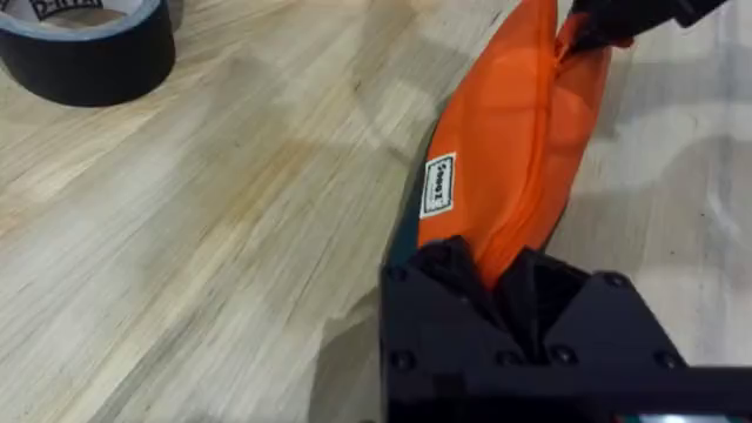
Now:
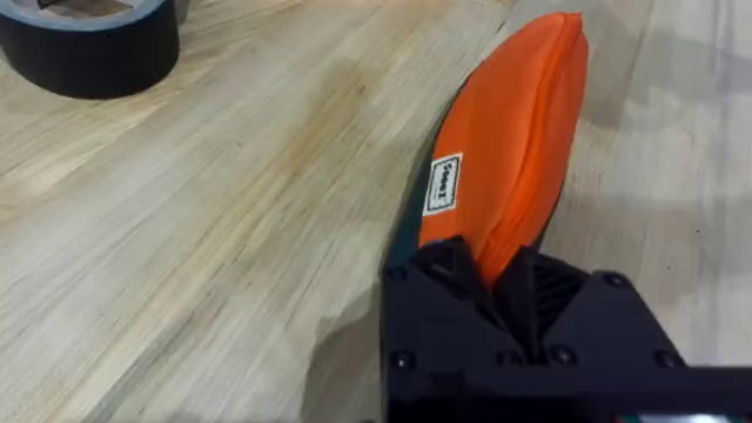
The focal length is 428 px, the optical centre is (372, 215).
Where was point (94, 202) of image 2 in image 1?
[97, 207]
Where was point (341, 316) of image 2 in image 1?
[341, 311]
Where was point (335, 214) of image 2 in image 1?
[333, 210]
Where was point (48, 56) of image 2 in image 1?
[47, 67]
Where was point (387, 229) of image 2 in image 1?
[385, 224]
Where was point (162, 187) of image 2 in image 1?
[162, 190]
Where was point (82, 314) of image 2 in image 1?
[89, 315]
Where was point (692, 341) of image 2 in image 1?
[698, 326]
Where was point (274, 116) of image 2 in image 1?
[270, 116]
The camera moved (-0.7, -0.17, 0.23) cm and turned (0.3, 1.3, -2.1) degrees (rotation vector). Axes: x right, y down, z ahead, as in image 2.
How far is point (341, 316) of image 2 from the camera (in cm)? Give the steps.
In image 1: (341, 311)
Lens distortion: small
With the camera's turn undone = (341, 311) rotated by (-0.3, -1.3, 2.1) degrees = (328, 312)
Parallax in x = 328 − 341 = -13 px
Pixels from centre = 328 − 372 = -44 px
Depth = (focal length × move right − pixels from centre × move ahead) / parallax = (428 × (-0.7) − (-44) × 0.23) / (-13) = (-299.6 − (-10.12)) / (-13) = -289.48 / (-13) = 22.3 cm
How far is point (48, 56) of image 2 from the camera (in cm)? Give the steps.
In image 1: (47, 67)
Lens distortion: small
With the camera's turn undone = (47, 67) rotated by (-0.3, -1.3, 2.1) degrees = (38, 55)
Parallax in x = 38 − 48 = -10 px
Pixels from centre = 38 − 372 = -334 px
Depth = (focal length × move right − pixels from centre × move ahead) / parallax = (428 × (-0.7) − (-334) × 0.23) / (-10) = (-299.6 − (-76.82)) / (-10) = -222.78 / (-10) = 22.3 cm
